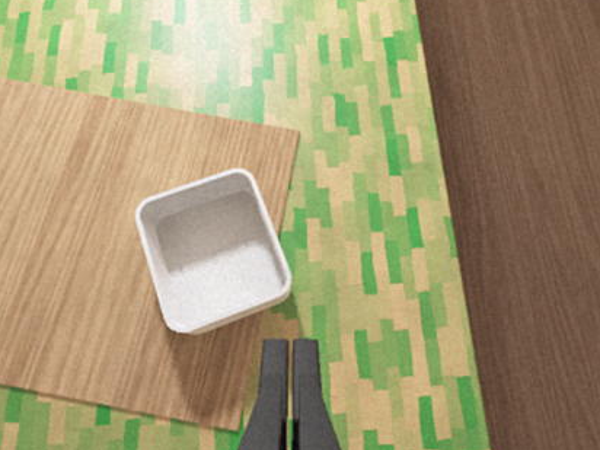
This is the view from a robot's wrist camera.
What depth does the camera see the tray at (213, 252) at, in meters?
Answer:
roughly 0.361 m
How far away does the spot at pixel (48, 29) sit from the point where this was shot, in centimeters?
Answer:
roughly 43.3 cm
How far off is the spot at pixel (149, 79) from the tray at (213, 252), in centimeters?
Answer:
roughly 19.9 cm
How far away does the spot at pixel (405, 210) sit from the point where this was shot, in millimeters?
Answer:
roughly 384 mm
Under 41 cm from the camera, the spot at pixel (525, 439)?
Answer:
no
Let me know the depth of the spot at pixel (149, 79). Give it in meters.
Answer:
roughly 0.418 m
